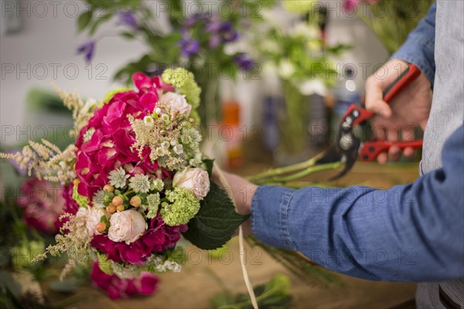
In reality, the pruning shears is 0.11 m wide.
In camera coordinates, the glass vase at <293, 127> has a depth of 1.72 m.
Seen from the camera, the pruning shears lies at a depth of 1.16 m.
